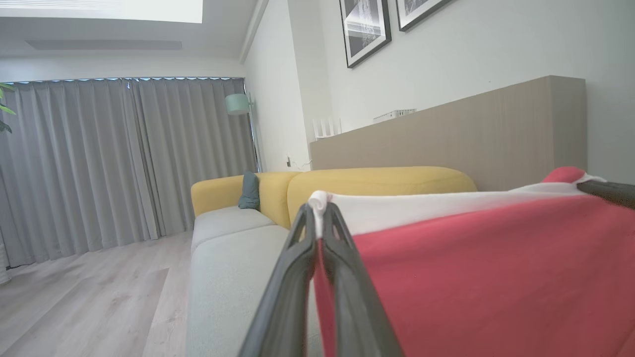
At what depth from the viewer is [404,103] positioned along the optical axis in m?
1.35

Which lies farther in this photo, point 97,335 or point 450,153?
point 97,335

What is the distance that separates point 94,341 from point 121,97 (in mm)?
2991

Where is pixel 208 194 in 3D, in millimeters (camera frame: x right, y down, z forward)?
(-1189, 53, 2628)

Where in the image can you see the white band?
(446,208)

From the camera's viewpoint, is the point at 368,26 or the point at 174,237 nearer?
the point at 368,26

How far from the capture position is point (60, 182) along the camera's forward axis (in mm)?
2733

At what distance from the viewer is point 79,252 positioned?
2.83m

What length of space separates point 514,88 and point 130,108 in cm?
385.2

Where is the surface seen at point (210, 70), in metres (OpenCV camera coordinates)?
(-1.542, -1.726, 3.456)

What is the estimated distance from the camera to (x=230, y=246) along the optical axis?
4.064ft

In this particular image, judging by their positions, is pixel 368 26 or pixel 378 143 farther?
pixel 368 26

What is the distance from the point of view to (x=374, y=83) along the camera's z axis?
1543 mm

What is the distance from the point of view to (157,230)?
3.16m

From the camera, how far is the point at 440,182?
0.69 metres

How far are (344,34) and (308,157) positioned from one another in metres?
0.92

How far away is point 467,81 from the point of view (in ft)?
3.33

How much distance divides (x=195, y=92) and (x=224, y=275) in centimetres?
331.0
